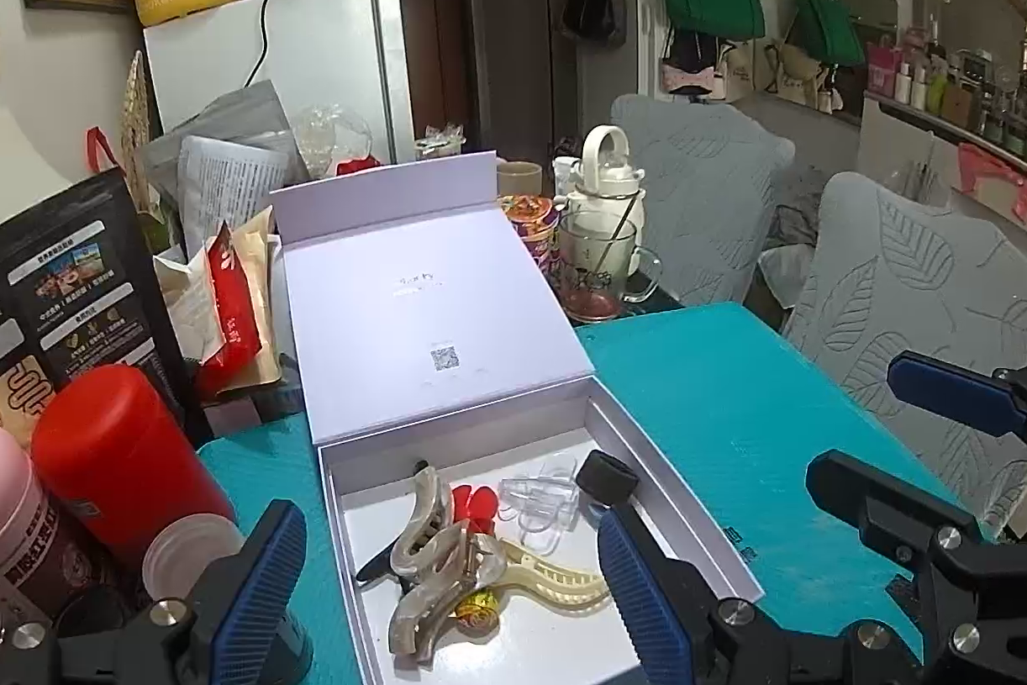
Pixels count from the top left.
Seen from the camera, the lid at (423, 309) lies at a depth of 16.7 in.
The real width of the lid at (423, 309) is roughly 8.6 in.
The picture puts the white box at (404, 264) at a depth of 17.8 in.
